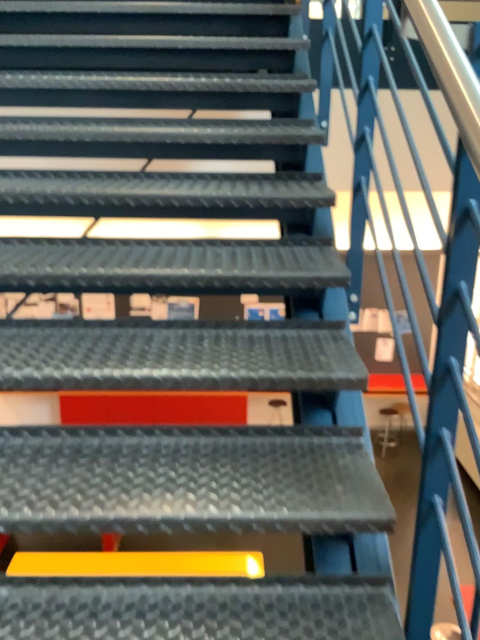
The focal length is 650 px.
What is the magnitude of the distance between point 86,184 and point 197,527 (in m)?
1.33

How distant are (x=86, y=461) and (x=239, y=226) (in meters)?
0.92

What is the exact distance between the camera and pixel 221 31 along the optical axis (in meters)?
2.99

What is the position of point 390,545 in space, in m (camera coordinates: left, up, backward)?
(-0.30, -0.45, -1.30)

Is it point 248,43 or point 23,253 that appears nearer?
point 23,253

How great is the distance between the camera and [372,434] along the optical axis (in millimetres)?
1370

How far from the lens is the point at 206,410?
1634 millimetres

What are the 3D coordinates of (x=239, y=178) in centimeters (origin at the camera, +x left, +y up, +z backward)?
(0, 48, -221)

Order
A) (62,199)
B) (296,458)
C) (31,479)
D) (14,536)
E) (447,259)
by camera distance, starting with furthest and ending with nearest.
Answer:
(62,199)
(296,458)
(31,479)
(14,536)
(447,259)

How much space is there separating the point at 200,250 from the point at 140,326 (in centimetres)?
32

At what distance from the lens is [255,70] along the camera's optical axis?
9.03 ft

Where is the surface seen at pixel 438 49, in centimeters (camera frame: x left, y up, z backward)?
(-24, 32, -78)

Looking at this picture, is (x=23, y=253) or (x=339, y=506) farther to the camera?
(x=23, y=253)

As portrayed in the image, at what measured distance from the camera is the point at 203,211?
207 cm

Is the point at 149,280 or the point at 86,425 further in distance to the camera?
the point at 149,280

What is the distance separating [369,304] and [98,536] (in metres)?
0.89

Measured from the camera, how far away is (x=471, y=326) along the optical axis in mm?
1071

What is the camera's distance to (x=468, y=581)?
3.40ft

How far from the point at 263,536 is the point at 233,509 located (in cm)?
8

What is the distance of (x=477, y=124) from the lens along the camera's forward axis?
68cm

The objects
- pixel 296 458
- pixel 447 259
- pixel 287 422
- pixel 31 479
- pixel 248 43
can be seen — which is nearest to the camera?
pixel 447 259

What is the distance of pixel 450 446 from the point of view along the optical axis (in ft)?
3.65

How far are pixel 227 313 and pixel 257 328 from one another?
0.14 metres
